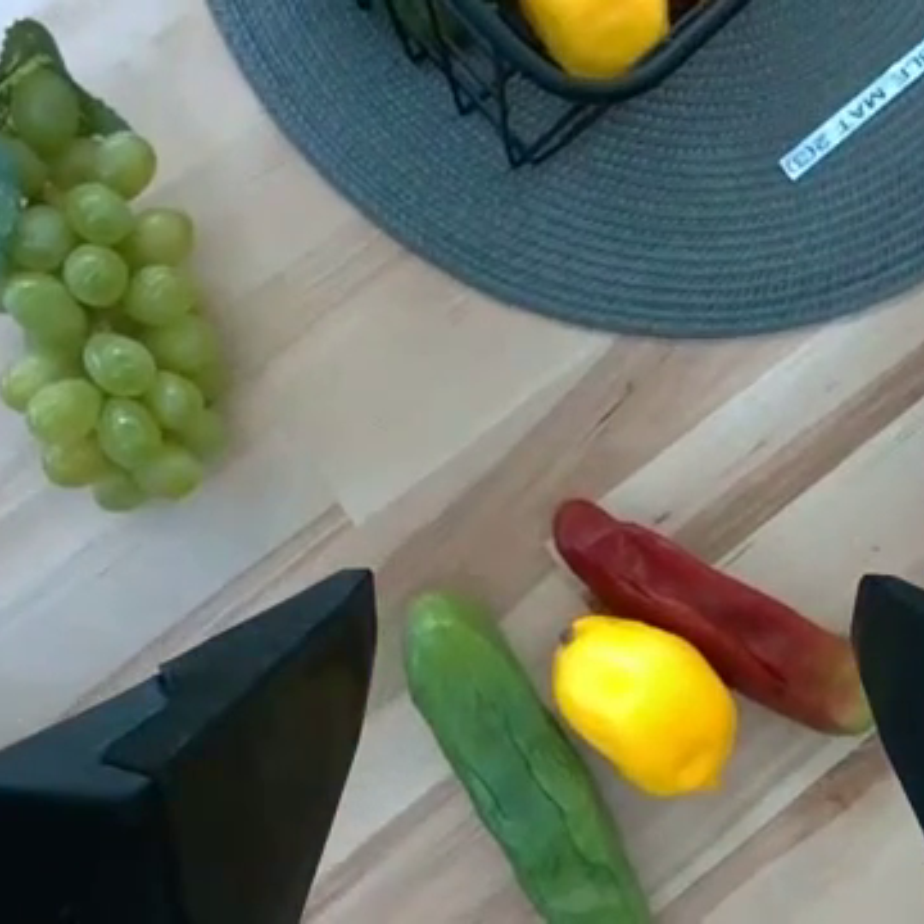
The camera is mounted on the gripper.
Question: Suppose a tracker confused the two and placed the cucumber at the produce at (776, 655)'s location. In the image, is its error toward the right or left?
A: left
B: right
Answer: B: right

Question: In Hebrew reading order, which of the cucumber or the produce would be read first?
A: the cucumber
B: the produce
Answer: B: the produce

Question: After exchanging the two side halves of this picture, would the left half contain the yellow lemon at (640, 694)?
A: no
B: yes
Answer: B: yes

